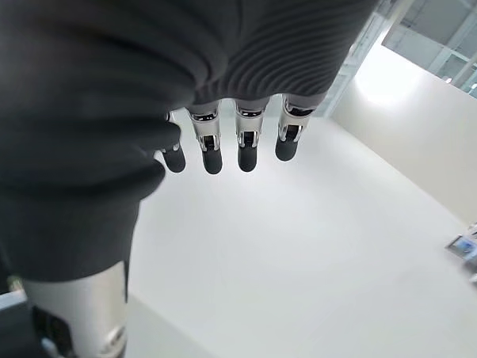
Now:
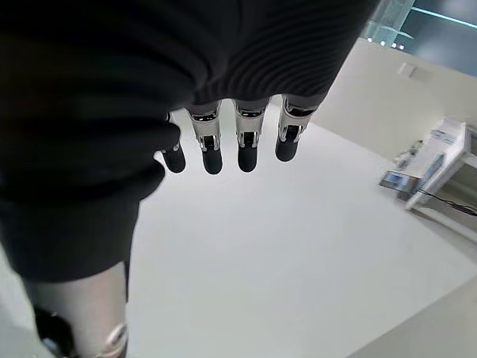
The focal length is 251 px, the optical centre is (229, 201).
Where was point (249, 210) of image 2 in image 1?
[303, 242]
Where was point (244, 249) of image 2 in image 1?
[291, 276]
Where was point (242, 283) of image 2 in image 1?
[283, 306]
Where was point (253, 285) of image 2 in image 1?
[292, 311]
